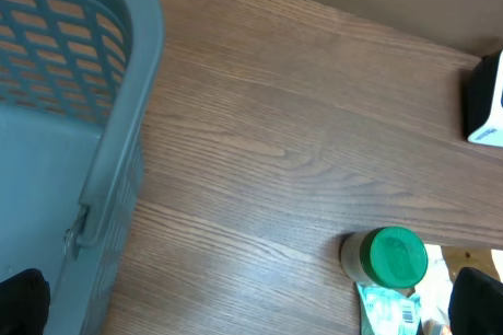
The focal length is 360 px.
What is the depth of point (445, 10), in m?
0.51
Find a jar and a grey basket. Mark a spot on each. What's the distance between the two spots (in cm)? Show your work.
Jar: pixel (383, 252), depth ≈ 37.6 cm
Grey basket: pixel (25, 44), depth ≈ 28.6 cm
Gap across the image ≈ 37.9 cm
Depth gap = 37.6 - 28.6 = 9.0 cm
Total distance = sqrt(gap across the image^2 + depth gap^2) = sqrt(37.9^2 + 9.0^2) = 39.0 cm
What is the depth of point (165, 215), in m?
0.45
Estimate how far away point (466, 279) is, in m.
0.09
